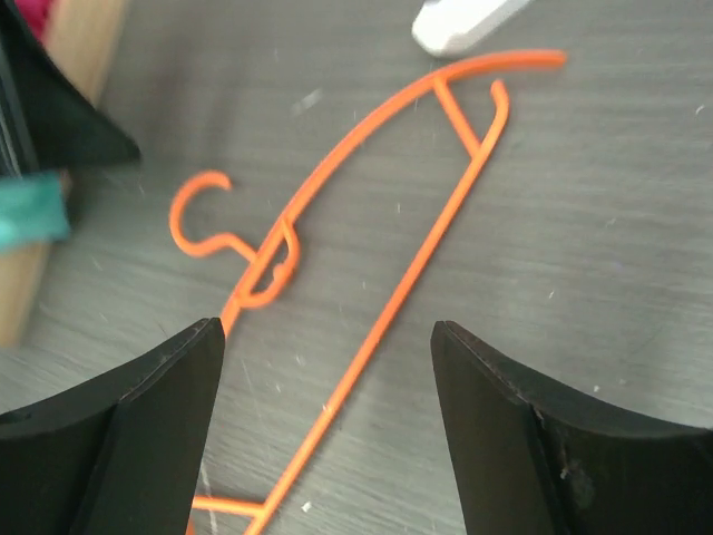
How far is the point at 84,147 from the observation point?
0.844ft

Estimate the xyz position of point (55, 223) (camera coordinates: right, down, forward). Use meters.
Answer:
(-0.248, -0.036, 0.382)

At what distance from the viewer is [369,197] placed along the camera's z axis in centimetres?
31.2

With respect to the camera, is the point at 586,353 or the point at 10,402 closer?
the point at 586,353

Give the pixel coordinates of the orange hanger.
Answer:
(390,310)

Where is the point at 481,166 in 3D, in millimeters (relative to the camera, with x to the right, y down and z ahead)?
(73, -59, 288)

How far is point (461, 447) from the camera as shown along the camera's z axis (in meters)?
0.119

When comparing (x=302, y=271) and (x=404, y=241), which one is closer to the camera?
(x=404, y=241)

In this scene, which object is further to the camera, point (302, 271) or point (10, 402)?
point (10, 402)

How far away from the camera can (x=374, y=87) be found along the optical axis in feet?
1.083

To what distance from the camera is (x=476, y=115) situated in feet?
0.977

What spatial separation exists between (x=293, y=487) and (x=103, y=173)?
0.314 metres

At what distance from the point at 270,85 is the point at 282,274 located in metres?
0.155

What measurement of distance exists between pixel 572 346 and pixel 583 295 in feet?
0.087

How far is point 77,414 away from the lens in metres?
0.073

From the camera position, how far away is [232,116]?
0.374m

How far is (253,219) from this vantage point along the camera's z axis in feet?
1.126

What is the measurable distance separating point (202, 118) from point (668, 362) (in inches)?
13.95
